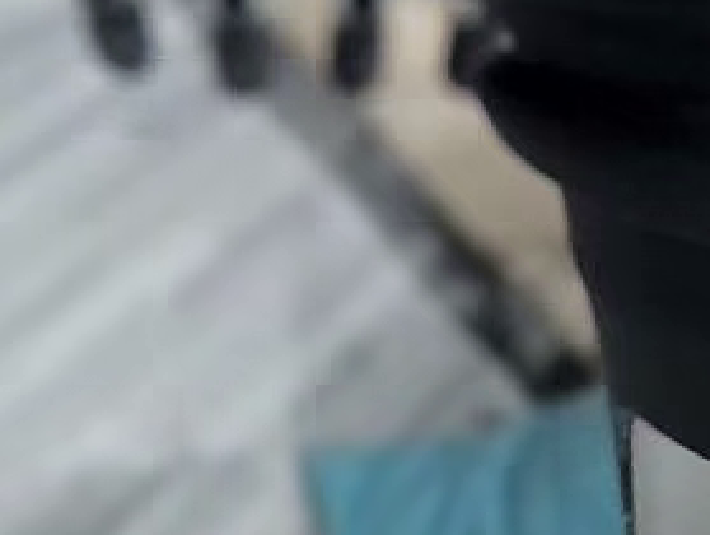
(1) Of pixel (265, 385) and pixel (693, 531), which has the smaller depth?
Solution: Pixel (693, 531)
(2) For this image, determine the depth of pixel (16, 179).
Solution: Approximately 24 inches
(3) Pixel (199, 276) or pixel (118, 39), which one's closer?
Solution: Pixel (118, 39)
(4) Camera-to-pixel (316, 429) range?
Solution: Approximately 24 inches
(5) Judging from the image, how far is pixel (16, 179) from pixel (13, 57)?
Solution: Approximately 4 inches
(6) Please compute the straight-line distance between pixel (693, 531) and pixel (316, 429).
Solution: Approximately 21 inches
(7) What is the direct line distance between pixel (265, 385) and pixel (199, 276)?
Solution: Approximately 4 inches
